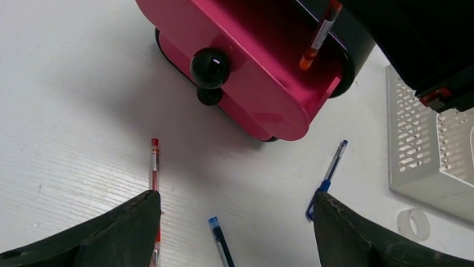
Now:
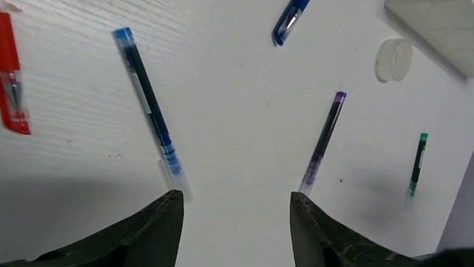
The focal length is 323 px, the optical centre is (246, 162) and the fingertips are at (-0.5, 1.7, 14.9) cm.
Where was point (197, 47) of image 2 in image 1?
[256, 226]
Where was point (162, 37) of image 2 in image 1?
[234, 221]
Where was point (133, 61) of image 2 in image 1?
[218, 235]
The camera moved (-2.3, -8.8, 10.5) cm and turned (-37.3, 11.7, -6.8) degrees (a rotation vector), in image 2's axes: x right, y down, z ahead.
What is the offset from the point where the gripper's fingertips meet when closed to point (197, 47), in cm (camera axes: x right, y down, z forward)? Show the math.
Same point in image 1: (256, 226)
Lens distortion: small
Without the rotation = (256, 226) rotated by (37.3, -11.7, 6.8) degrees = (190, -1)
Shift in y = -1 - 47 = -48 px
Pixels from centre = -1 - 162 = -163 px
Depth = (focal length * move down - pixels from centre * move ahead) / shift = (323 * (-8.8) - (-163) * 10.5) / (-48) = (-2842.4 - (-1711.5)) / (-48) = -1130.9 / (-48) = 23.6 cm
Right of the camera = (x - centre x) * depth / focal length = (197 - 246) * 23.6 / 323 = -3.6 cm
Down from the camera = (y - centre y) * depth / focal length = (47 - 162) * 23.6 / 323 = -8.4 cm
From the fingertips = (right, down, depth) - fingertips = (-3.6, -8.4, 23.6) - (-0.5, 1.7, 14.9) = (-3.1, -10.1, 8.7) cm
Between the fingers? no
